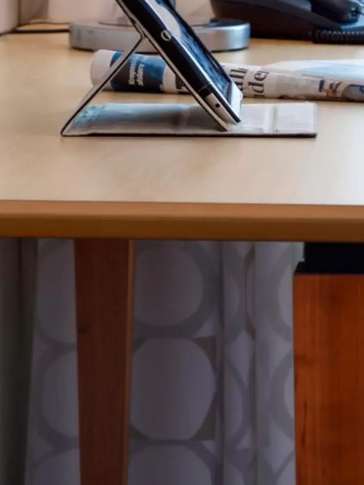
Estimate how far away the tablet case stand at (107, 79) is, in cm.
311.6
